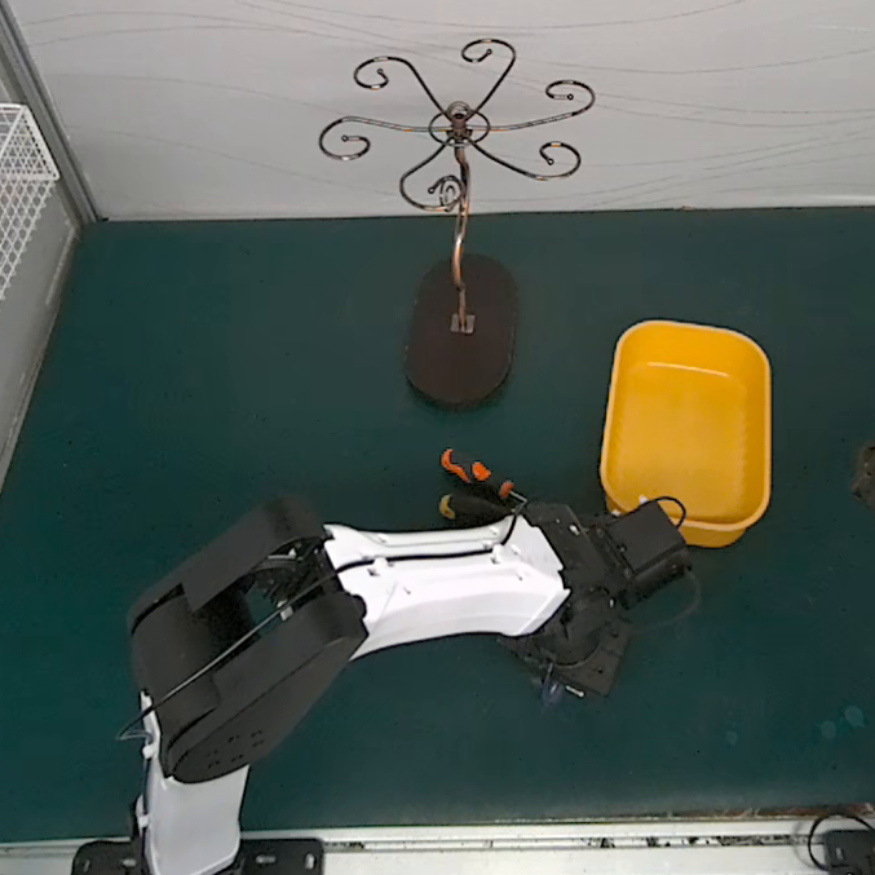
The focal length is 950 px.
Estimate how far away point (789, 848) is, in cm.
78.7
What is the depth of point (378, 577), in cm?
51.1
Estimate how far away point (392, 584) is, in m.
0.514
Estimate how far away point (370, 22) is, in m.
1.052
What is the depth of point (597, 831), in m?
0.787
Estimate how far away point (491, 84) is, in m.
0.903
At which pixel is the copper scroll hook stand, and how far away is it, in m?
(438, 180), 0.798 m
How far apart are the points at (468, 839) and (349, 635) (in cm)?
42.4
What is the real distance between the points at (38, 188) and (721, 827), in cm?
78.6
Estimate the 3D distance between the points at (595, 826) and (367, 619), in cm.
43.3
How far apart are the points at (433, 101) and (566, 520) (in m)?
0.431
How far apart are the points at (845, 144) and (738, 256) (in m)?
0.200
